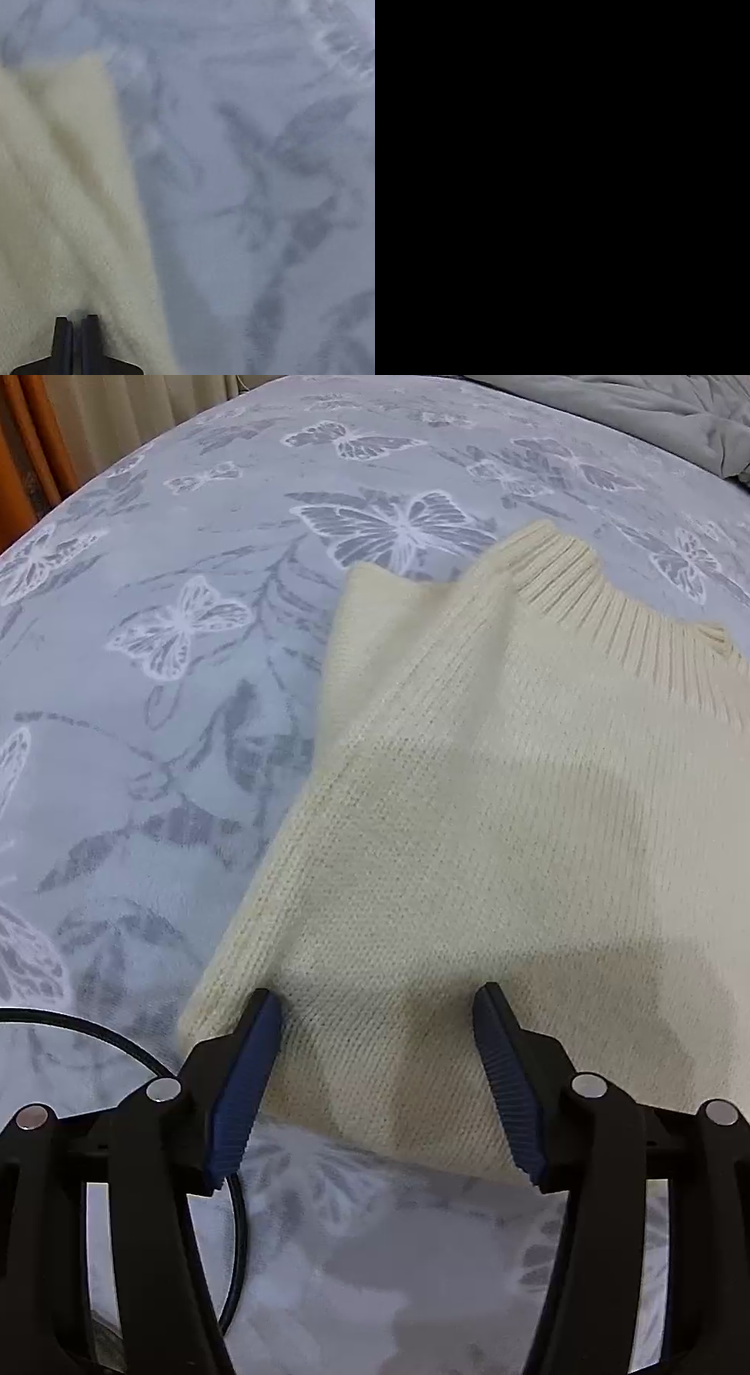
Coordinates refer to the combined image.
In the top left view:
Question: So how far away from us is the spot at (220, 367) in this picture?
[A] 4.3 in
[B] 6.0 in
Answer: B

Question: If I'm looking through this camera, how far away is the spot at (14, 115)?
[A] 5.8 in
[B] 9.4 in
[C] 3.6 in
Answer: A

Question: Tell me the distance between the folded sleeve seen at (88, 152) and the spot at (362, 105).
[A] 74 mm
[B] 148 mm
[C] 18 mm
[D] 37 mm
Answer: B

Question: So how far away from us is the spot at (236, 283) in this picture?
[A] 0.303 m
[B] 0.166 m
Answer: B

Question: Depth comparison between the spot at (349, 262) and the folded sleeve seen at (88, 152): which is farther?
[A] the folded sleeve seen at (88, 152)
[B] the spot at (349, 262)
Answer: B

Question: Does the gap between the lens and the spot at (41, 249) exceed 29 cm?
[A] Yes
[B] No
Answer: B

